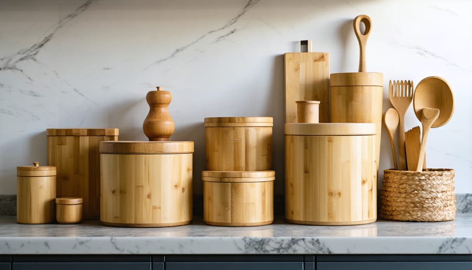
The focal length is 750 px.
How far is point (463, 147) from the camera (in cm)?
165.6
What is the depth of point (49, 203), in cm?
154.6
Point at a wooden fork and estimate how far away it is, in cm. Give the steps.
Pixel: (401, 106)
Edge pixels: (401, 80), (402, 169)
Size in pixels = sqrt((402 - 401)^2 + (169 - 80)^2) = 89 px
True size: about 19.4 cm
Distance = focal length * true size / size in pixels = 750 * 19.4 / 89 = 163.5 cm
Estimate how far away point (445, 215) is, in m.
1.538
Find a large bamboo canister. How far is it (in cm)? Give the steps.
Pixel: (331, 173)
Edge pixels: (328, 123), (334, 224)
Size in pixels = sqrt((334 - 328)^2 + (224 - 123)^2) = 101 px
True size: about 20.1 cm
Distance = focal length * true size / size in pixels = 750 * 20.1 / 101 = 149.3 cm
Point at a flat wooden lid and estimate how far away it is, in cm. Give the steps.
Pixel: (145, 147)
Edge pixels: (100, 147), (192, 147)
Size in pixels = 192 - 100 = 92 px
True size: about 18.2 cm
Distance = focal length * true size / size in pixels = 750 * 18.2 / 92 = 148.4 cm
